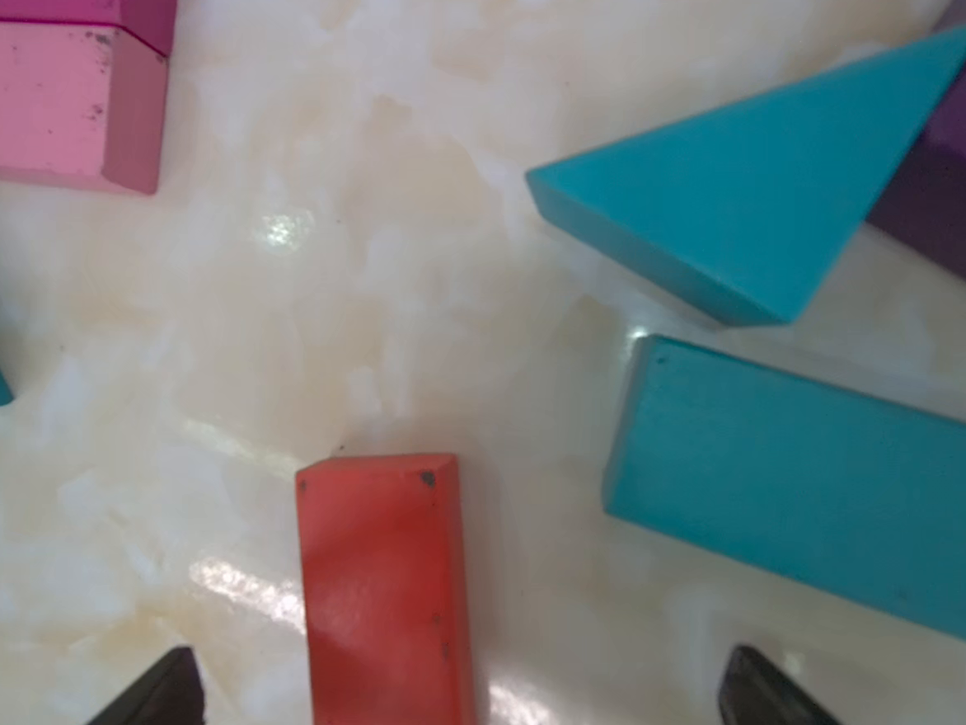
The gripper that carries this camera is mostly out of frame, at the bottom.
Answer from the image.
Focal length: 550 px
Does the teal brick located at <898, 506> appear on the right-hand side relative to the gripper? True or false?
true

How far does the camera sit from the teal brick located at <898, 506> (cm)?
9 centimeters

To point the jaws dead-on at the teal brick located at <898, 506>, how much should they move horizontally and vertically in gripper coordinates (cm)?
right by 7 centimeters / up by 3 centimeters

